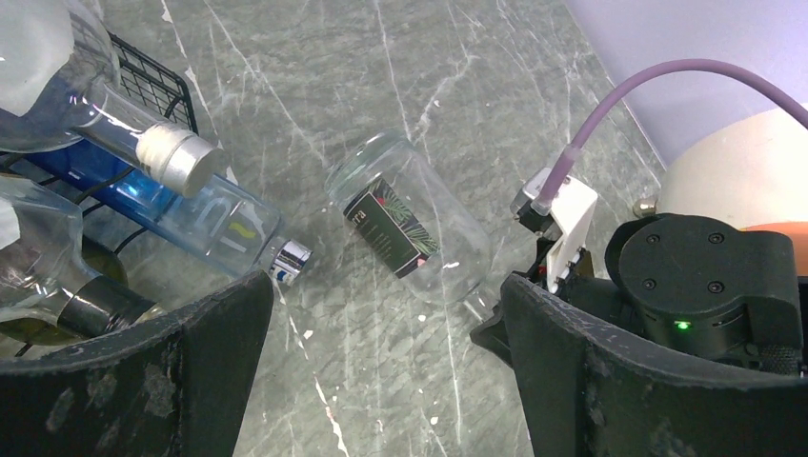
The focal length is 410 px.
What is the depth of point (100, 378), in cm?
6.4
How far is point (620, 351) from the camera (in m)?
0.08
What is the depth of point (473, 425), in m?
0.39
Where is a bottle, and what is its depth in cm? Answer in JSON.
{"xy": [63, 104], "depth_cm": 21.2}
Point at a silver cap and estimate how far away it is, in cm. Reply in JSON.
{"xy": [290, 261], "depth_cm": 31.8}
